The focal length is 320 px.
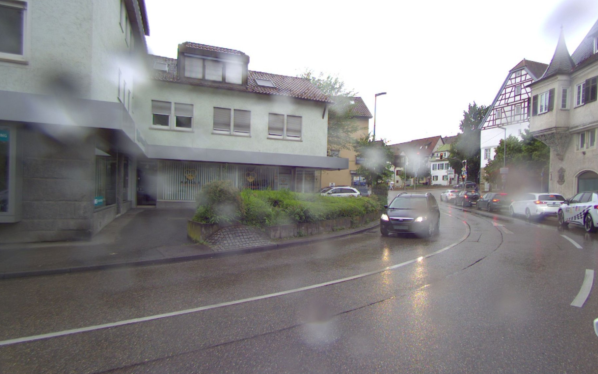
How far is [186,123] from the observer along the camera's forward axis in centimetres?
2147

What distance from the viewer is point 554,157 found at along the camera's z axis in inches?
955

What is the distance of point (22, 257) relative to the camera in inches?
317

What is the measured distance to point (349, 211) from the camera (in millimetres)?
13976

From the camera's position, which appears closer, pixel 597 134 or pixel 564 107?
pixel 597 134

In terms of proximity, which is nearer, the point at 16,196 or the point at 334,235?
the point at 16,196

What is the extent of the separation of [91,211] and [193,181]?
368 inches

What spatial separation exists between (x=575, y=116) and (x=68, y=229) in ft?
93.0

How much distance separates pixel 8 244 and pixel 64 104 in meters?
3.57

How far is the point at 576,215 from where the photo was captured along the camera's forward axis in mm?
13012

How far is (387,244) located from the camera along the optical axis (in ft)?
39.2

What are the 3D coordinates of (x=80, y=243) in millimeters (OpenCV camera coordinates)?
(-5595, 1390, 8240)

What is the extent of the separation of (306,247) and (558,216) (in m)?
12.1

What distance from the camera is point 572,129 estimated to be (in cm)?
2248

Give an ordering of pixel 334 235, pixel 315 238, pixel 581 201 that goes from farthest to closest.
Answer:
pixel 581 201, pixel 334 235, pixel 315 238

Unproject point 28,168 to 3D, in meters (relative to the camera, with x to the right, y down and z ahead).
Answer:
(-6.85, -0.45, 8.13)

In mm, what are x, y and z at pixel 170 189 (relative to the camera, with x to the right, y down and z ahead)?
(-7154, 149, 17961)

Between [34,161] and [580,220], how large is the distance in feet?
61.2

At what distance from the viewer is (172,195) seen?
17908mm

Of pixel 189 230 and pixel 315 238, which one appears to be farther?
pixel 315 238

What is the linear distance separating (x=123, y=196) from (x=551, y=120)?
27786 mm

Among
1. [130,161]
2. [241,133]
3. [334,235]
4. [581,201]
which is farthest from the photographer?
[241,133]

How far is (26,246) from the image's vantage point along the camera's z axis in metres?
7.82
